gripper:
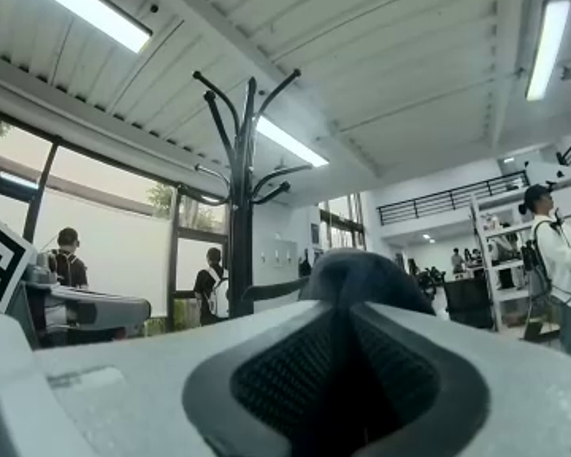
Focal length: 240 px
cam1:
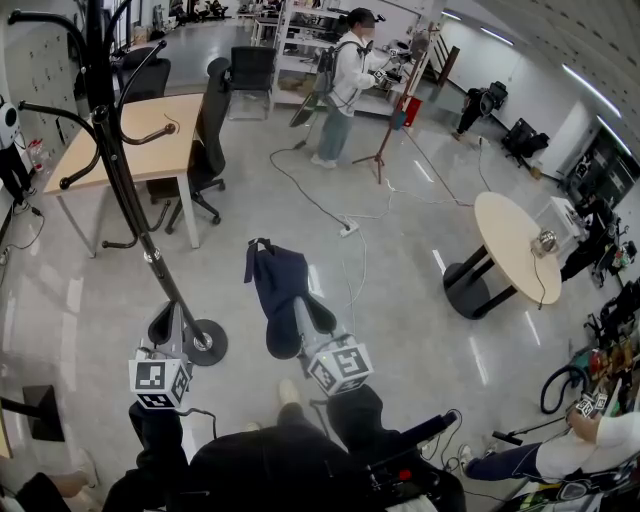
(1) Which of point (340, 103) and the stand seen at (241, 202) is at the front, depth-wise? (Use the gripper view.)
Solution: The stand seen at (241, 202) is closer.
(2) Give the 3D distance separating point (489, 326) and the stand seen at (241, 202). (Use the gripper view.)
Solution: 2.80 metres
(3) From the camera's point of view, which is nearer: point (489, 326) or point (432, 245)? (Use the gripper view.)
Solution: I'd say point (489, 326).
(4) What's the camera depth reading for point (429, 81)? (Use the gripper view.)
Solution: 1.75 metres from the camera.
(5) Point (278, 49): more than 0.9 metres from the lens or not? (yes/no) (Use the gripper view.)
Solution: Yes
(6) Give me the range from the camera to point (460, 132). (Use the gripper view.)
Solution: About 2.48 metres from the camera.
